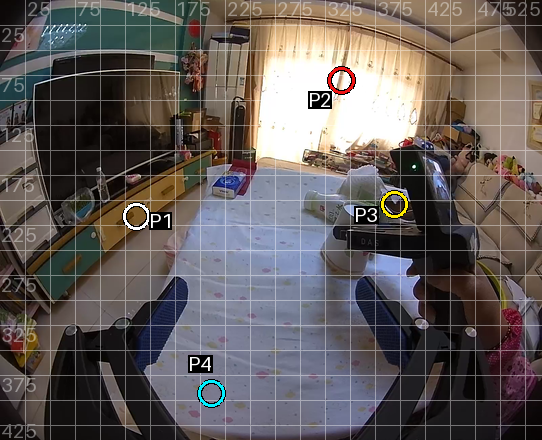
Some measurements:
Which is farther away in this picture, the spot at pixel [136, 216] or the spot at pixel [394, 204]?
spot at pixel [136, 216]

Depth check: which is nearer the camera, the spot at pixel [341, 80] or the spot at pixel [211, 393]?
spot at pixel [211, 393]

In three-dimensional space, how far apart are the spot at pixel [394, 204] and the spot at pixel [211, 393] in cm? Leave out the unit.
44.6

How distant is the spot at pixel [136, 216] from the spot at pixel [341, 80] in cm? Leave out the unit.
285.1

